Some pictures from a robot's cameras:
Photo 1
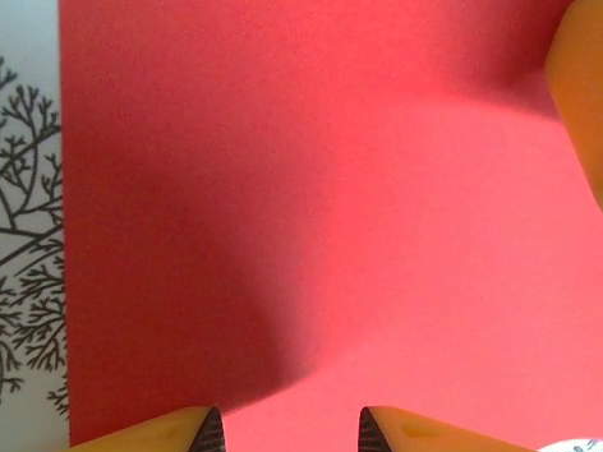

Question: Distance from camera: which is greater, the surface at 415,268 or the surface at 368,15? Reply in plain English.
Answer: Depth comparison of the surface at 415,268 and the surface at 368,15: the farther is the surface at 415,268.

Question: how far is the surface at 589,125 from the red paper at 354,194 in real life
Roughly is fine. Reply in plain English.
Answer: A string stretched from the red paper at 354,194 to the surface at 589,125 would measure 4 cm.

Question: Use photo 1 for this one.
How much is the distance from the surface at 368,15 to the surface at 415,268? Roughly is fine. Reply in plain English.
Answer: The segment joining the surface at 368,15 and the surface at 415,268 has a length of 5 cm.

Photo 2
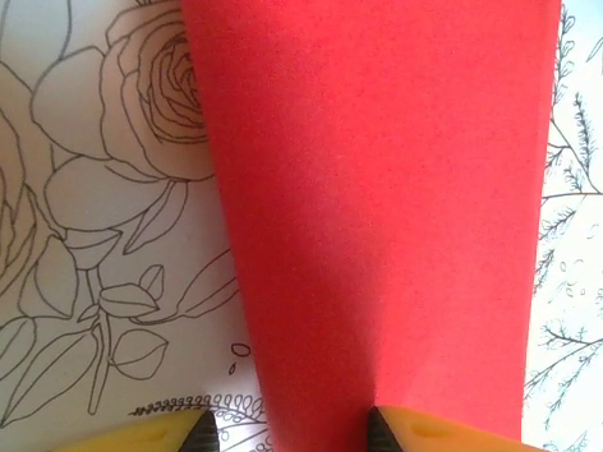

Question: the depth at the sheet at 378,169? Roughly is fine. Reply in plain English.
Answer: In camera coordinates, the sheet at 378,169 has a depth of 9 cm.

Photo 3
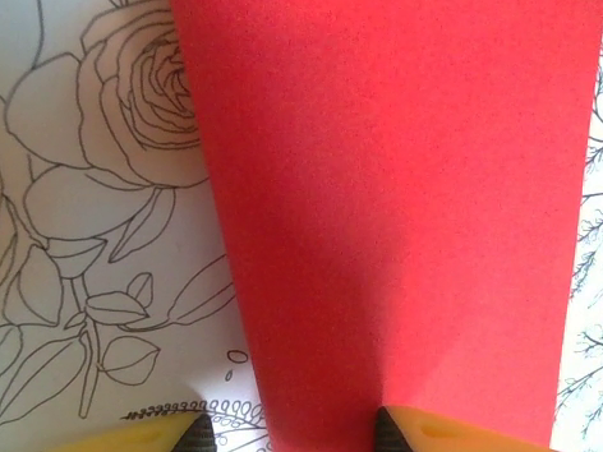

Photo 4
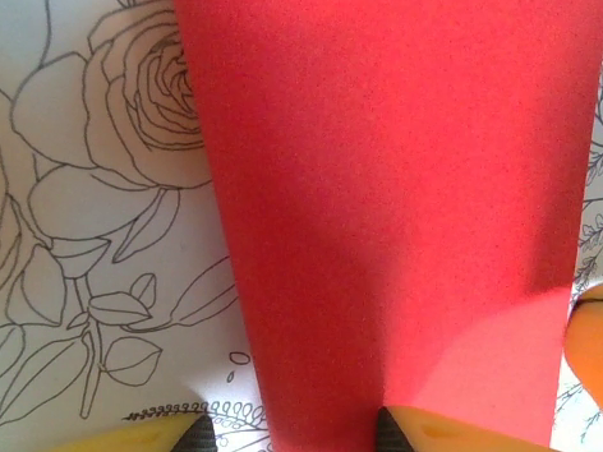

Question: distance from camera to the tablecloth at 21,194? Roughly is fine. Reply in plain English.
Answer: In this image, the depth of the tablecloth at 21,194 is roughly 6 cm.

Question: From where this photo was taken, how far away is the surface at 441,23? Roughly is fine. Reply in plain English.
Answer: The camera is separated from the surface at 441,23 by 8 cm.

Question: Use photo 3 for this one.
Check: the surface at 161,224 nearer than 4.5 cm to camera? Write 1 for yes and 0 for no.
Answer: 0

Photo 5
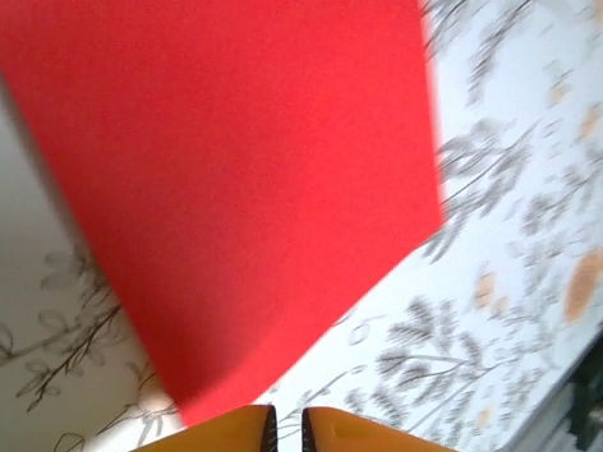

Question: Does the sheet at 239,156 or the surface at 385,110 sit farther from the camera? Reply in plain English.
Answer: In this photo, of the sheet at 239,156 and the surface at 385,110, the more distant one is the surface at 385,110.

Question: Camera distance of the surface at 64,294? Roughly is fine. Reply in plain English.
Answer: The distance from the camera to the surface at 64,294 is 8 cm.

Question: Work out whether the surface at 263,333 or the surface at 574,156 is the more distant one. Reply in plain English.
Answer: When the surface at 263,333 and the surface at 574,156 are compared by camera distance, the farther is the surface at 574,156.

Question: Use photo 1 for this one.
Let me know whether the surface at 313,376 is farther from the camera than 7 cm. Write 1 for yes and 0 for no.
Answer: 1

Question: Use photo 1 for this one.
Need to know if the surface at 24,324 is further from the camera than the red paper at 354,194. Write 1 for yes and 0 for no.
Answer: 0

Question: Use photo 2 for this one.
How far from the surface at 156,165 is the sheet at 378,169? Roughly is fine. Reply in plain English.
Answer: The straight-line distance between the sheet at 378,169 and the surface at 156,165 is 4 cm.

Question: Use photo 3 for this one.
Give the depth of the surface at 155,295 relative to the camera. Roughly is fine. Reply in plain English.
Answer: The range from the camera to the surface at 155,295 is 8 cm.

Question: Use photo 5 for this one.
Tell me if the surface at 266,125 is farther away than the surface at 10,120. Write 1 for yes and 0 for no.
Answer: 1

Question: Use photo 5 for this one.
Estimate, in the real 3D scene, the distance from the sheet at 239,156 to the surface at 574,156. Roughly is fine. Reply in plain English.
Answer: As the crow flies, the sheet at 239,156 to the surface at 574,156 is 17 cm.

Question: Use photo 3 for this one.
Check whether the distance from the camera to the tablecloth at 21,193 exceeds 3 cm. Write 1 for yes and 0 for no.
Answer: 1

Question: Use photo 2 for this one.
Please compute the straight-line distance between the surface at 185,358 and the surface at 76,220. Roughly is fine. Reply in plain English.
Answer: The surface at 76,220 lies at a distance from the surface at 185,358 of about 3 cm.

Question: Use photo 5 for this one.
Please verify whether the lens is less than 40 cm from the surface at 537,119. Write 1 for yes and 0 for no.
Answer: 1

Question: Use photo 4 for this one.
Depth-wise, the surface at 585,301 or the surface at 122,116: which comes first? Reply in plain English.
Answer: Looking at the surface at 585,301 and the surface at 122,116, the camera sits closer to the surface at 122,116.

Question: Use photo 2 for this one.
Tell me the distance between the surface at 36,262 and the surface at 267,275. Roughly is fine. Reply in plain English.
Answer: Going straight from the surface at 36,262 to the surface at 267,275 covers 3 cm.

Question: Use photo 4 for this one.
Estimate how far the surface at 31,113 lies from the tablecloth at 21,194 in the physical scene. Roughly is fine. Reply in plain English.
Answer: The 3D distance between the tablecloth at 21,194 and the surface at 31,113 comes to 1 cm.

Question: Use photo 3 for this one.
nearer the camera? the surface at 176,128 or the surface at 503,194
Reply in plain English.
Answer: Between the surface at 176,128 and the surface at 503,194, the one that comes first in depth is the surface at 176,128.

